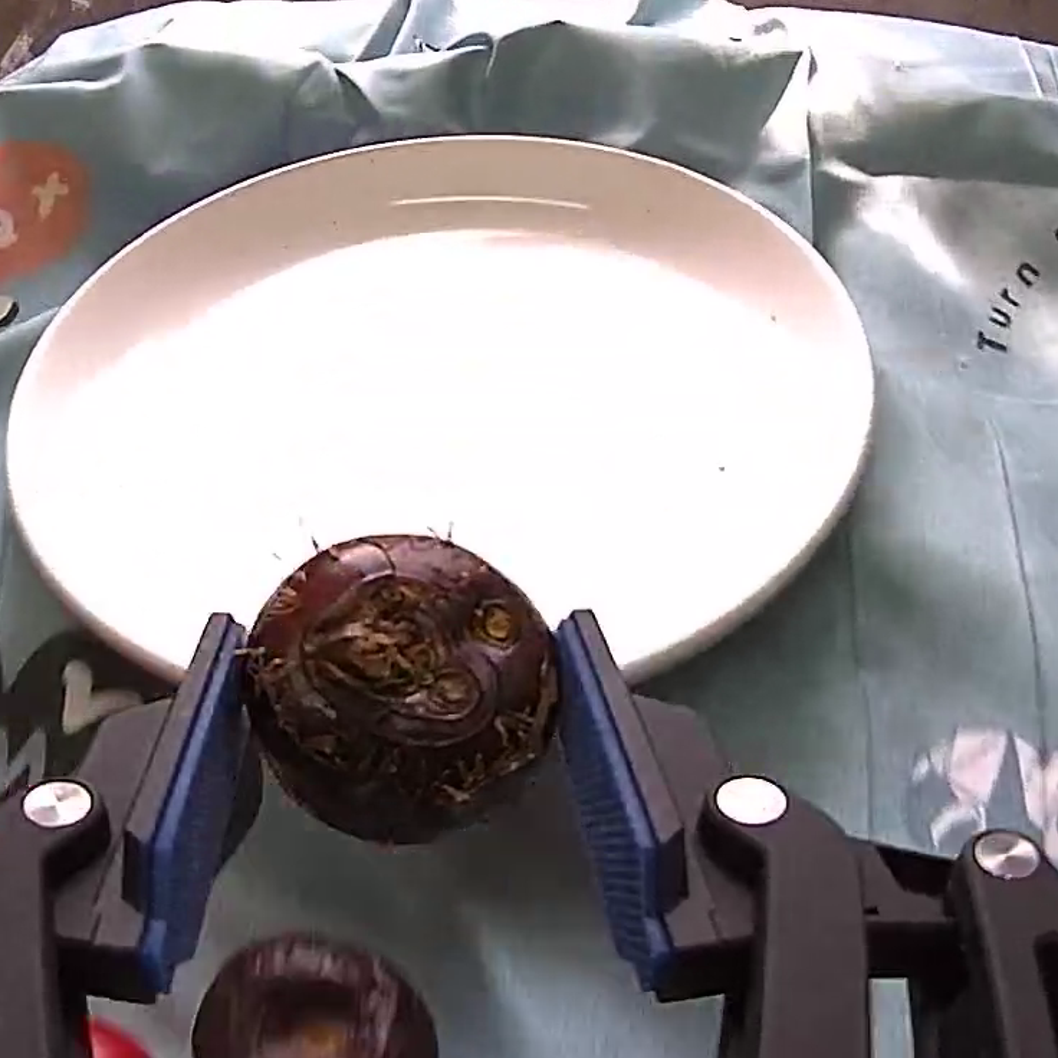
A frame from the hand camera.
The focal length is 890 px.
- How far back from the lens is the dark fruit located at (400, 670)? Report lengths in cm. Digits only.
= 10.5
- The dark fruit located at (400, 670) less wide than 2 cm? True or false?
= False
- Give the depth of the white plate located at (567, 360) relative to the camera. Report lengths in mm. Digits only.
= 278
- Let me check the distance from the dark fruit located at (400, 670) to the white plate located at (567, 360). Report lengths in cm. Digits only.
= 18.7
